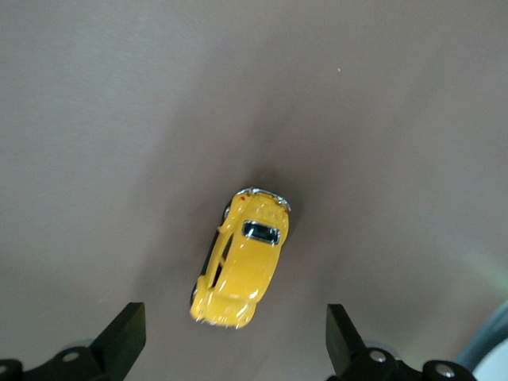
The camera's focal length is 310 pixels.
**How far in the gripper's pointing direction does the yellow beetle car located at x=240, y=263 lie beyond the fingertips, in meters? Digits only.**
0.037

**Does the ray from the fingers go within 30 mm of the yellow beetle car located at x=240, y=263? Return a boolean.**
true

